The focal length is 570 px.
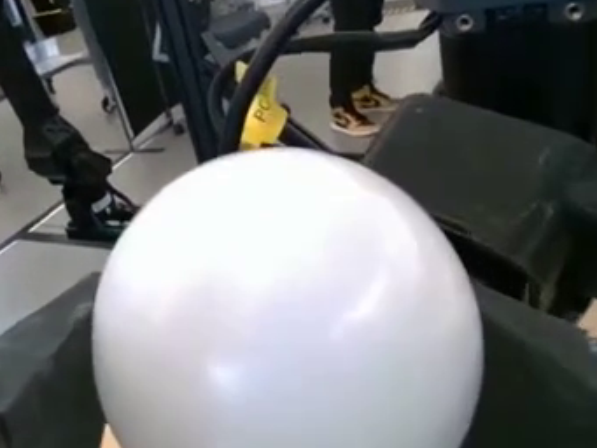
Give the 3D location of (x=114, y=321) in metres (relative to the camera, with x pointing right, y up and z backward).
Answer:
(-0.026, -0.014, -0.077)

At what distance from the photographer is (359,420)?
0.07 meters

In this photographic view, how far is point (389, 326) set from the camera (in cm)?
7.3

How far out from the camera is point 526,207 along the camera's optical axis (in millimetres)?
138

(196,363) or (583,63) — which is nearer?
(196,363)

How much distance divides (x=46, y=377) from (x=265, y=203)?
3.6 cm

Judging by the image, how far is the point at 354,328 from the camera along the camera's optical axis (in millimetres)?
72

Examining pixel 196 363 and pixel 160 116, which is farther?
pixel 160 116

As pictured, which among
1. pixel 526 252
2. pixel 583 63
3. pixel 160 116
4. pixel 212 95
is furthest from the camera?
pixel 160 116

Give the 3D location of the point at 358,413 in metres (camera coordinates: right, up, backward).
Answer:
(0.007, -0.023, -0.072)

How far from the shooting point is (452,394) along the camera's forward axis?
7.9 cm

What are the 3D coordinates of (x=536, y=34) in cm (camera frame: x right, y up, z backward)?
(7.1, 5.8, -18.2)

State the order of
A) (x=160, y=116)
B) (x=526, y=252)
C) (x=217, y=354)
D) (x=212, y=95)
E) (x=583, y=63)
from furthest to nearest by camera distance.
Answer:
1. (x=160, y=116)
2. (x=212, y=95)
3. (x=583, y=63)
4. (x=526, y=252)
5. (x=217, y=354)

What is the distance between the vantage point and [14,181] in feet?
12.25

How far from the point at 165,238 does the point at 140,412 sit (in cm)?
2.4

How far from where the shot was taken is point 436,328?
0.08 m

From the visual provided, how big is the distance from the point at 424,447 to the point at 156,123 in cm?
394.0

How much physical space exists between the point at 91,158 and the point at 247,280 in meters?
0.76

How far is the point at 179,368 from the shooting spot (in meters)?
0.07

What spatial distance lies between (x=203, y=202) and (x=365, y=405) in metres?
0.03

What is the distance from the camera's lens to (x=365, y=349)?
7.2 cm

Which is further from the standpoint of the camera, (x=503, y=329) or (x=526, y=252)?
(x=526, y=252)

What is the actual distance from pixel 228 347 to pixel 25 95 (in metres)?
0.72
